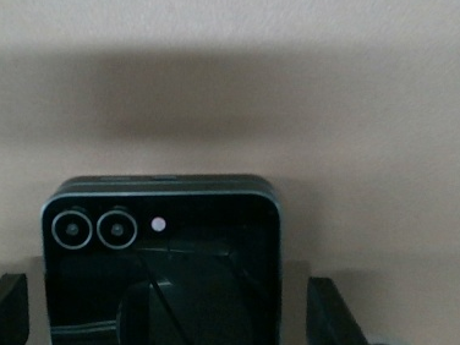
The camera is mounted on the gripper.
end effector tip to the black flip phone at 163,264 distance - 3.2 cm
